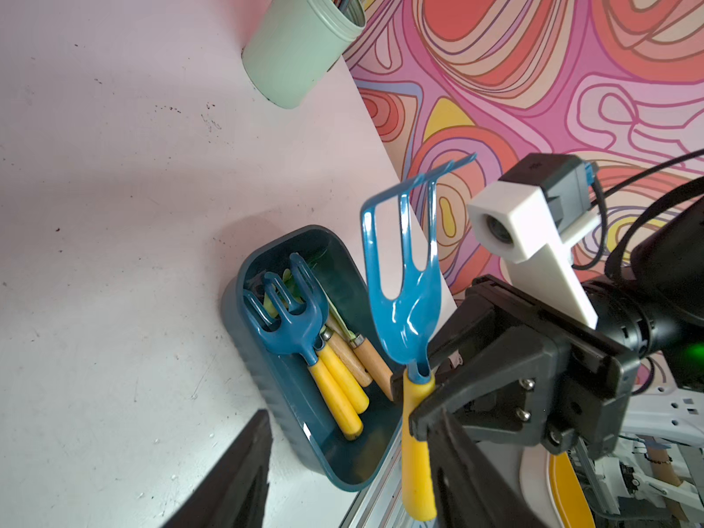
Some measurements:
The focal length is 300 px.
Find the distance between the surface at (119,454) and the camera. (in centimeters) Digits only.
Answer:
21.8
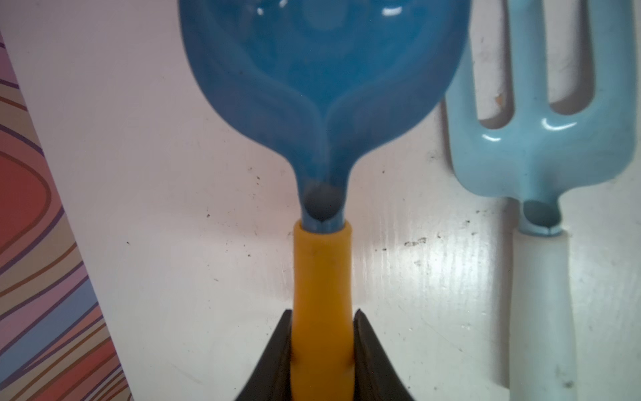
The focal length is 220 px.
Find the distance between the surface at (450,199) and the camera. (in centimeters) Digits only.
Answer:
11.4
